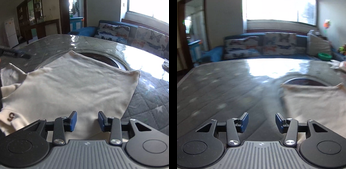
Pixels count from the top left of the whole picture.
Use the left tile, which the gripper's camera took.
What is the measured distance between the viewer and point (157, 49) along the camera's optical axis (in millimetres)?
1203

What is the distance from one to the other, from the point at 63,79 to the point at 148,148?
0.246 metres

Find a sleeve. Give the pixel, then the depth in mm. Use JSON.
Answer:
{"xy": [12, 75], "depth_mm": 293}

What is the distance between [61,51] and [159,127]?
1.465 feet

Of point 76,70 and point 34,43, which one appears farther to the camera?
point 34,43

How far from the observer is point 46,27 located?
2.606 m

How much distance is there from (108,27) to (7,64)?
1737 millimetres

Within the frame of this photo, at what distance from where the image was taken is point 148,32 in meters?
1.201

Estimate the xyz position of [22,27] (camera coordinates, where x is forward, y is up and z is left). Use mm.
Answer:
(3504, 2934, 3136)

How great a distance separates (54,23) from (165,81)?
305.1cm

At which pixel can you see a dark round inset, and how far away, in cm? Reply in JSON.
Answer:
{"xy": [100, 58], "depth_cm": 35.5}

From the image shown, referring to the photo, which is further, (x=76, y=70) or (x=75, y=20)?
(x=75, y=20)

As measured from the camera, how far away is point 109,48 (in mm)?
431

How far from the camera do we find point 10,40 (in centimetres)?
316.4

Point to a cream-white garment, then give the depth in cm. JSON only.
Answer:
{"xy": [74, 86], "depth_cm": 23.8}

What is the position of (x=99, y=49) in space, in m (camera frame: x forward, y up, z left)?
(0.421, 0.161, -0.066)

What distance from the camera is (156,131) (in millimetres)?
54

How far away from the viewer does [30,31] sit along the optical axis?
3486 mm

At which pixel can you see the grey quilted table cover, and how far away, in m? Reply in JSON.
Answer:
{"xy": [159, 109], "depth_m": 0.172}

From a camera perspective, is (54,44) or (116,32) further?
(116,32)

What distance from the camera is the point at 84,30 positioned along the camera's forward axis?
4.804 feet
